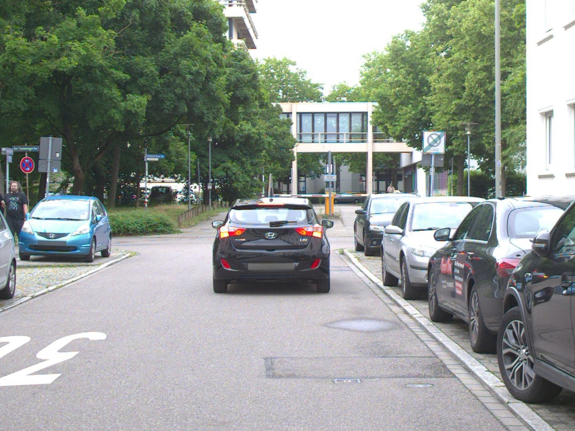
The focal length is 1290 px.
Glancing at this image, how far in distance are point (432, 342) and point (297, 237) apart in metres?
5.71

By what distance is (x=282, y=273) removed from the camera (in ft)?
60.8

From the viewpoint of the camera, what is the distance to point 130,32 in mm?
52387

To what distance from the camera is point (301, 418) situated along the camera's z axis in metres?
8.82

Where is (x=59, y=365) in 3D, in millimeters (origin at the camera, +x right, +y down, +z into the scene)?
(-2060, 1347, 11668)

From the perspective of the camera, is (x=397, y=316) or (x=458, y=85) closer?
(x=397, y=316)

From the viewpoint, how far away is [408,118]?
245 ft

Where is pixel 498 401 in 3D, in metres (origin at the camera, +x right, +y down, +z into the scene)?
(1.55, 1.36, 9.50)

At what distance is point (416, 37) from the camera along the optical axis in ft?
251

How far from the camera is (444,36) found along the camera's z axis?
72.0 meters

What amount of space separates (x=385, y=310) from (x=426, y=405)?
7235 millimetres

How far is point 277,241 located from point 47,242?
37.5ft

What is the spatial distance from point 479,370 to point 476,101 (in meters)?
55.7

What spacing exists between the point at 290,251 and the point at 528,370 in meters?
9.57

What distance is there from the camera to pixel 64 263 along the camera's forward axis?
28368 mm

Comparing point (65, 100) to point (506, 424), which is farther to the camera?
point (65, 100)

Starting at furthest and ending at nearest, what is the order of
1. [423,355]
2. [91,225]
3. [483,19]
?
[483,19], [91,225], [423,355]

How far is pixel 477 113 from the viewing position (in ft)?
216

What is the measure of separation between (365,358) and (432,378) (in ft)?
4.49

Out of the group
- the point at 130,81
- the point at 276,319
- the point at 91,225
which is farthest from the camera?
the point at 130,81

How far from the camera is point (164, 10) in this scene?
52684 mm

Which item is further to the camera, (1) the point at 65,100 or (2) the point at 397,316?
(1) the point at 65,100

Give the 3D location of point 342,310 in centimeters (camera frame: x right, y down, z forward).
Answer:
(71, 122, 1672)
